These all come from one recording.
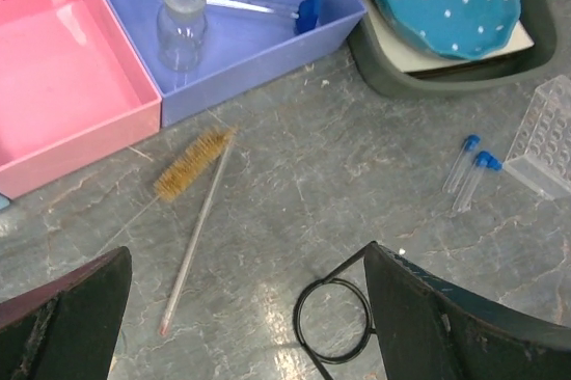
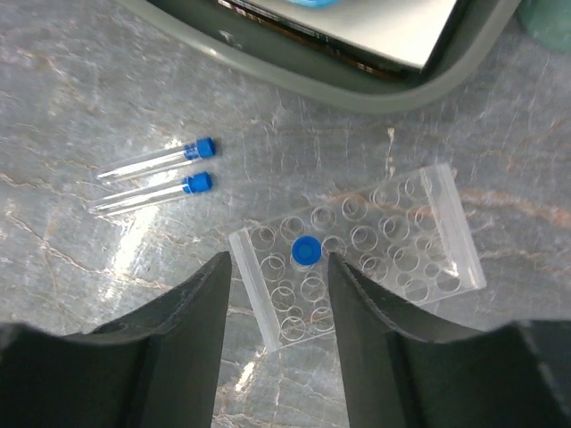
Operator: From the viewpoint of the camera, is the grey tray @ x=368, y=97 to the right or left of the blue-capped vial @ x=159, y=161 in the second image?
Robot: right
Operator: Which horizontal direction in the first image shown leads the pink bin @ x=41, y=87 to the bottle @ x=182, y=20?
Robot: right
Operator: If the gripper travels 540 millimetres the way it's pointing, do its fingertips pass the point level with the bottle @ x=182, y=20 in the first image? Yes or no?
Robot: yes
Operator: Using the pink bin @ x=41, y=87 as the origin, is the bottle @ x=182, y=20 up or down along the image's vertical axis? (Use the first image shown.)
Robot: up
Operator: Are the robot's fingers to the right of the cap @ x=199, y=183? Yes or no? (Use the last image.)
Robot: yes
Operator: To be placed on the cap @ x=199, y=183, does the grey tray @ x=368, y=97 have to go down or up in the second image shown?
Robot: down
